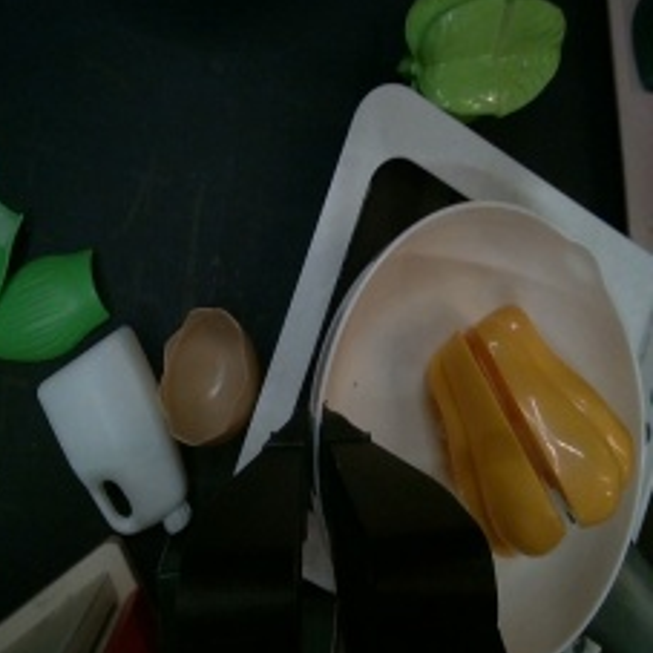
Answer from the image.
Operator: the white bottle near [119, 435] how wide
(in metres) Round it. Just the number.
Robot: 0.04
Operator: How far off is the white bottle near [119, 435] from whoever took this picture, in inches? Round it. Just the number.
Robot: 7
